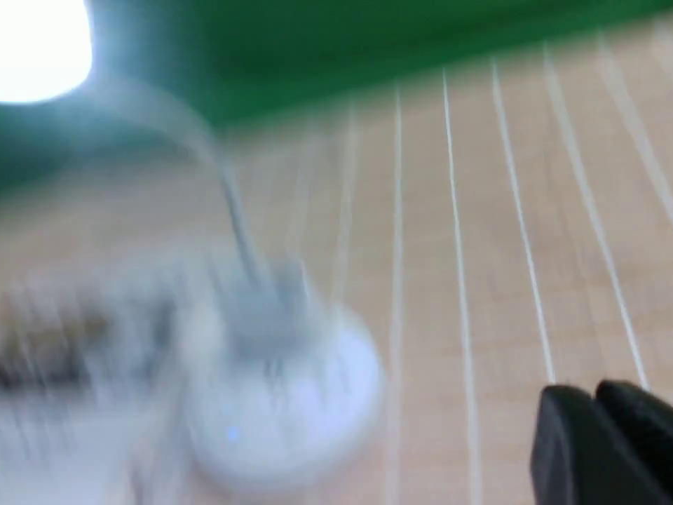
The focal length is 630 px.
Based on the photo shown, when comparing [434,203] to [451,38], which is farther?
[451,38]

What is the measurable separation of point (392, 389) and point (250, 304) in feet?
0.342

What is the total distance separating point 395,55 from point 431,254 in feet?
0.814

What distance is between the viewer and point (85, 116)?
0.694m

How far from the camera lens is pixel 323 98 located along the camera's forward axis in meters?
0.656

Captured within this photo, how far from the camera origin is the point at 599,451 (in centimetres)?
8.5

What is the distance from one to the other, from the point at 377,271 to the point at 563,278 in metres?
0.132

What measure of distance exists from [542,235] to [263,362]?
209mm

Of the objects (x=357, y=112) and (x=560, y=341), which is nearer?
(x=560, y=341)

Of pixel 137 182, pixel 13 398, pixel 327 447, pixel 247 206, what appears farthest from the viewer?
pixel 137 182

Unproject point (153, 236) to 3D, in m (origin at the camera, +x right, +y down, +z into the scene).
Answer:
(-0.175, -0.016, 0.617)

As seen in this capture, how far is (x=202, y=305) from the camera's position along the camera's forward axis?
50.4 centimetres

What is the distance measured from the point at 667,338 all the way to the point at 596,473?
1.035 feet

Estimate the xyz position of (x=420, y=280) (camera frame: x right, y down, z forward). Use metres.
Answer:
(0.060, 0.020, 0.450)

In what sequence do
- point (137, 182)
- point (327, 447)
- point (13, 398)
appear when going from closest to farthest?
point (327, 447) < point (13, 398) < point (137, 182)

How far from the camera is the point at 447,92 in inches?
23.05

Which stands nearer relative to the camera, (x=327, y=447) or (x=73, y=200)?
(x=327, y=447)

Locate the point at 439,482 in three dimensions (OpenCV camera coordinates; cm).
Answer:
(5.7, 12.8, 35.1)

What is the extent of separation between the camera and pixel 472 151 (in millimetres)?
520

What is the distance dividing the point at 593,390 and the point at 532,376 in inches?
1.35

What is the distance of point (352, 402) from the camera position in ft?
1.228

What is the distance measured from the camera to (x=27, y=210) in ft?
2.447

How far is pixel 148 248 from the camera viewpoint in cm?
54.3
